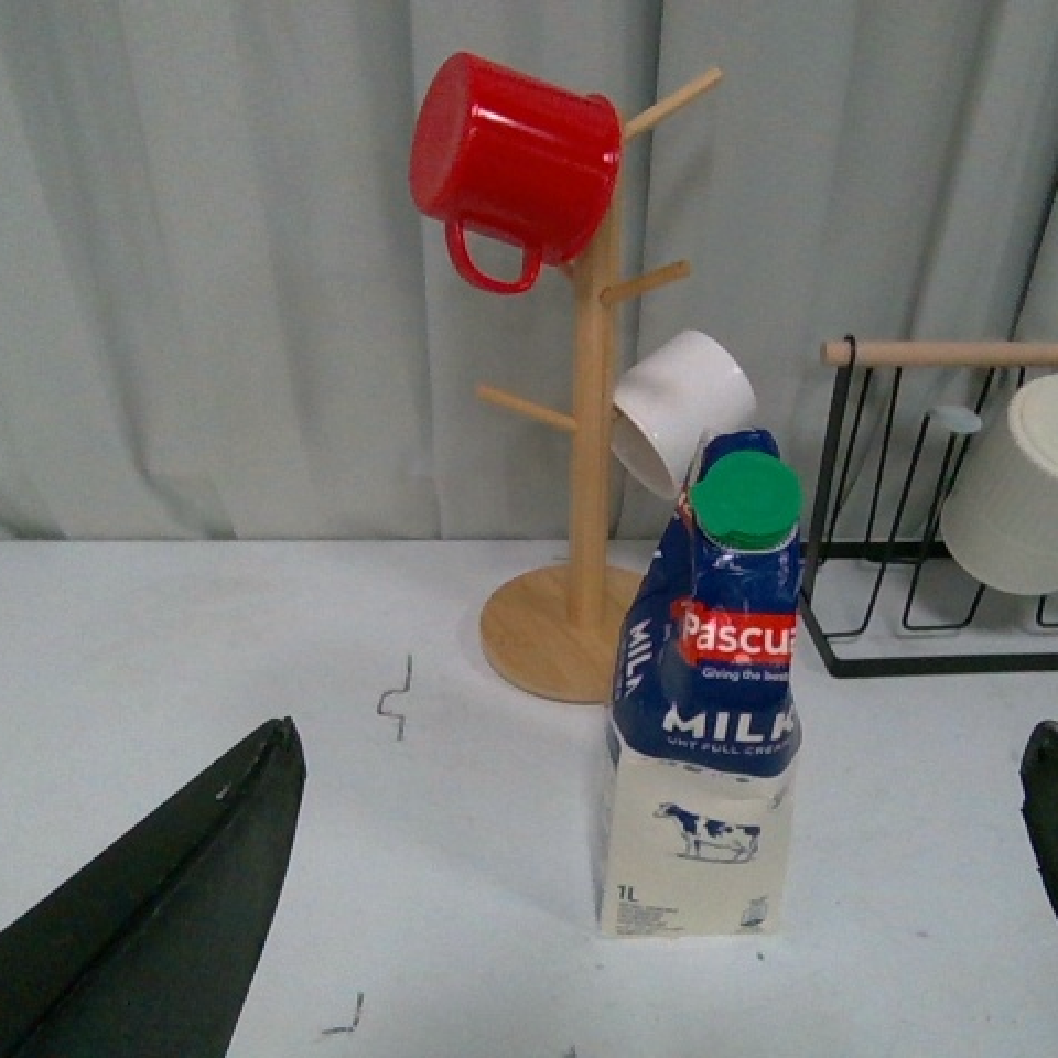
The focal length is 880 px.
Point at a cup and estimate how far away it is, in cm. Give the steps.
Position in the image: (514, 155)
Endpoints: (474, 283), (539, 80)
Apparent size = sqrt((539 - 474)^2 + (283 - 80)^2) = 213 px
Actual size: about 8.5 cm
Depth = focal length * actual size / apparent size = 880 * 8.5 / 213 = 35.1 cm
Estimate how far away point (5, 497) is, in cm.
58.7
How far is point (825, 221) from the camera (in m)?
0.497
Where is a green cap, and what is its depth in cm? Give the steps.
Position in the image: (746, 501)
Endpoints: (713, 466), (783, 536)
Apparent size = sqrt((783 - 713)^2 + (536 - 466)^2) = 99 px
Actual size: about 3.0 cm
Depth = focal length * actual size / apparent size = 880 * 3.0 / 99 = 26.7 cm
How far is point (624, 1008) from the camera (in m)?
0.334
